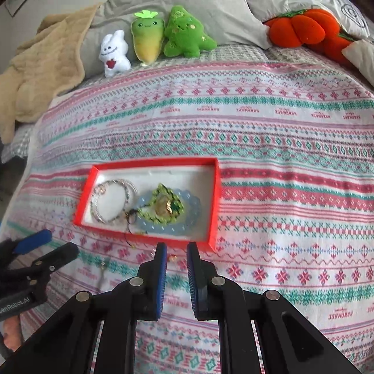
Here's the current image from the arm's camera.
Input: The red box at (214, 201) is how far from the surface at (296, 220), in cm?
Output: 11.1 centimetres
Input: Please estimate how far the surface at (272, 185) lies from the surface at (108, 167). Give it in cm.
Output: 22.4 centimetres
Input: Which lies at a shorter distance from the camera: the surface at (322, 257) or the surface at (108, 167)?
Output: The surface at (322, 257)
Input: What's the z-distance of the red box at (214, 201) from the camera, in cm?
Output: 16.6 centimetres
Input: When you look at this picture and think about how far things are from the camera, which would you say is nearer, the surface at (296, 220) or the surface at (282, 153)?
Output: The surface at (296, 220)
Input: Which one is deeper in the image, the surface at (197, 149) or the surface at (48, 174)?
Output: The surface at (48, 174)
Input: Estimate the camera's range to the surface at (272, 185). Give it in cm.
Output: 20.7 centimetres
Input: I'd like to know the distance between the surface at (48, 174) and the surface at (197, 149). Give it in cm.
Output: 37.8 centimetres
